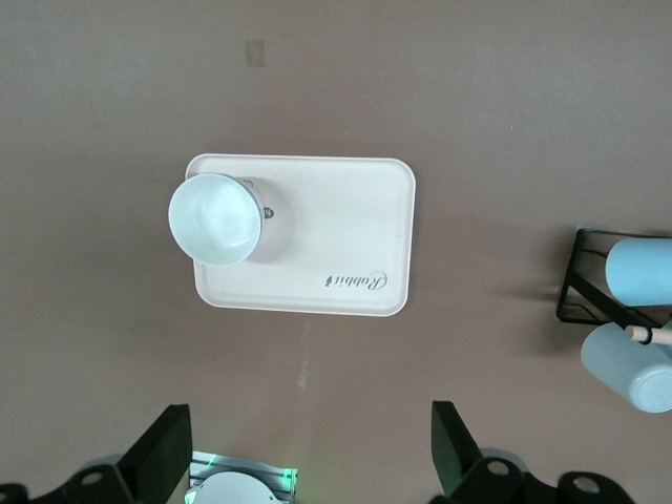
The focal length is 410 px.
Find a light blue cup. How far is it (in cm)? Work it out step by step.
Pixel: (637, 272)
Edge pixels: (638, 238), (638, 306)
Apparent size = 306 - 238 = 68 px
Real size ≈ 7.2 cm
Depth = focal length × real size / apparent size = 410 × 7.2 / 68 = 43.4 cm
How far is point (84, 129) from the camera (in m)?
0.549
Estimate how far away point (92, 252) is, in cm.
60.6
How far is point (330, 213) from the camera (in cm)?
55.1
